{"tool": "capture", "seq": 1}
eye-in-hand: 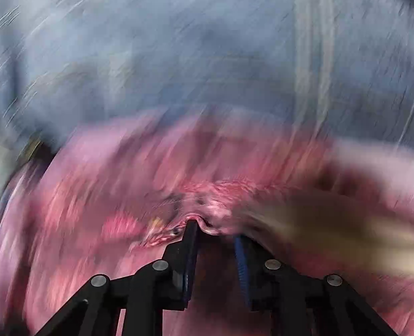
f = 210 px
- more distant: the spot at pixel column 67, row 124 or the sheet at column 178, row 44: the spot at pixel column 67, row 124
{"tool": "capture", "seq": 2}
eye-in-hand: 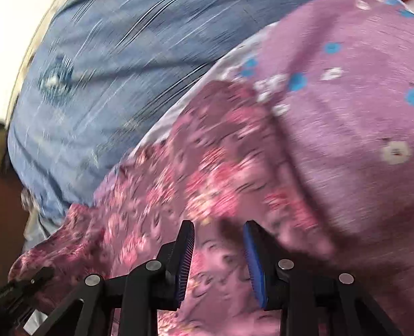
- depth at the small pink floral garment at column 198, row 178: 17.6 cm
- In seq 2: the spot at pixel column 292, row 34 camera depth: 21.0 cm
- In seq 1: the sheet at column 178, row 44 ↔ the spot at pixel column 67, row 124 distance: 17.4 cm
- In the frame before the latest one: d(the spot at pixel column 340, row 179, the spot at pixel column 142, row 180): 13.4 cm
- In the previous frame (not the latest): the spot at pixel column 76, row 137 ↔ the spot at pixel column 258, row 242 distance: 20.9 cm
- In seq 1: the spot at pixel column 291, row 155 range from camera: 12.0 cm
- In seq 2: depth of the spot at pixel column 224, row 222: 14.0 cm
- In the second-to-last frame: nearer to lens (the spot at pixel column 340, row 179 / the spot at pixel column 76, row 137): the spot at pixel column 340, row 179
